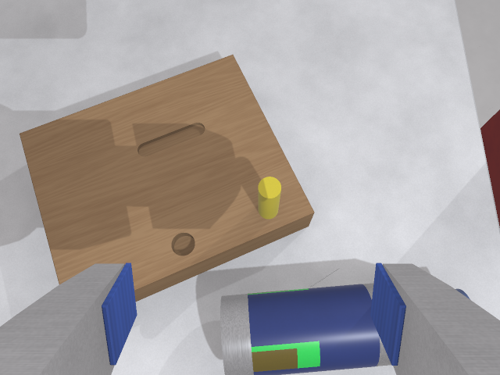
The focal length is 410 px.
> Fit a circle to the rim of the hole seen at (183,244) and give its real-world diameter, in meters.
0.014
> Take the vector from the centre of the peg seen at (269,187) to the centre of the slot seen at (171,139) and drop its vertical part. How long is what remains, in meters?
0.078
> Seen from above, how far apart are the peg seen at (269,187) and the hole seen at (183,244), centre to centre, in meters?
0.054
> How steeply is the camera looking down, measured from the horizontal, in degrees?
69
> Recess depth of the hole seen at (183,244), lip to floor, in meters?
0.008
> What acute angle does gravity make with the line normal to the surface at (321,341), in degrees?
18
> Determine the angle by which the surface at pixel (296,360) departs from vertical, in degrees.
47
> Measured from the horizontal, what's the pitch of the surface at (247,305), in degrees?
40
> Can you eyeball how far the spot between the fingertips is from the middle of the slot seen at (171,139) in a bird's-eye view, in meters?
0.122
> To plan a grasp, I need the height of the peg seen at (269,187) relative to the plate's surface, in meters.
0.038
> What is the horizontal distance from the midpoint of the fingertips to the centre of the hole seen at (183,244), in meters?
0.059
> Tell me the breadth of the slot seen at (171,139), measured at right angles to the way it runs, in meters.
0.010
